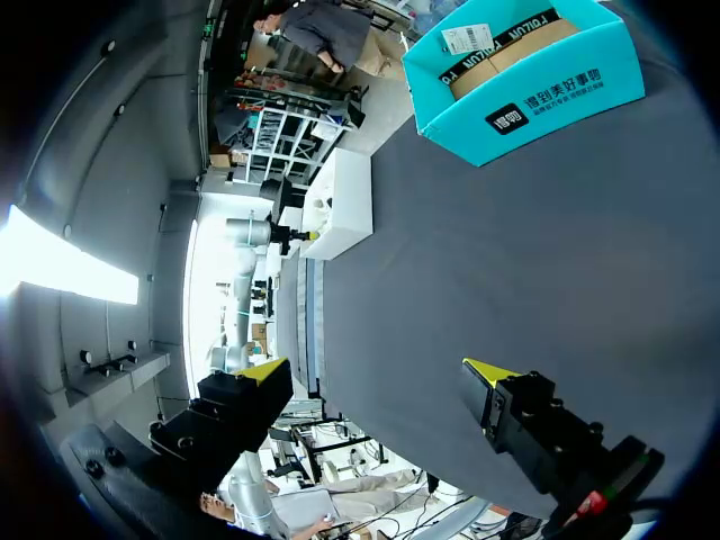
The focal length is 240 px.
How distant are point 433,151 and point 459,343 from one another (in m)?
0.445

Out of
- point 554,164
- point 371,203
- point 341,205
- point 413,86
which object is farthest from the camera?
point 371,203

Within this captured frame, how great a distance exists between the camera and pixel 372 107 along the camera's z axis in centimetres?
255.8

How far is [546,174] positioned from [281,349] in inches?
96.78

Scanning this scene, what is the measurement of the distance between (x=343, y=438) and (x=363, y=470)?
26.59 inches

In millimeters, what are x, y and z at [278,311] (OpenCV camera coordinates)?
(-1096, 381, 2451)

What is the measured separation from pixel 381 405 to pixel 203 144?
531.0 centimetres

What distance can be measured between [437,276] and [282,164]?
5.014 metres

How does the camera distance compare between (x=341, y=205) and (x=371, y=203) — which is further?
(x=371, y=203)

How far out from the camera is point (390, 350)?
61.2 centimetres

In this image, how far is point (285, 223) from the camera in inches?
65.75

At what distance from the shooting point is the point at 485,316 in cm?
37.9

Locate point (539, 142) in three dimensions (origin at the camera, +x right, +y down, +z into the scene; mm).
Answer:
(273, -226, 279)

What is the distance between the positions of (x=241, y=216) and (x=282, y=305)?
10.921ft

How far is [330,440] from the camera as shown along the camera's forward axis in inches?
123.04

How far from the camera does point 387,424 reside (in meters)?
0.592

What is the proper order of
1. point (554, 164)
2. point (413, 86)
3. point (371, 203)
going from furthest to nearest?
point (371, 203) → point (413, 86) → point (554, 164)

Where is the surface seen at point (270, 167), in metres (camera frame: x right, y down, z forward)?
(-2.249, -2.321, 4.248)

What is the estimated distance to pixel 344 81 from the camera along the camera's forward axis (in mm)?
3647

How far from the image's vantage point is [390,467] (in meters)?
1.703

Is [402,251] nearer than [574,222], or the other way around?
[574,222]

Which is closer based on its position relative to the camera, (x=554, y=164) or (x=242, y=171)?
(x=554, y=164)

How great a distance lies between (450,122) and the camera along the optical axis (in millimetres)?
284
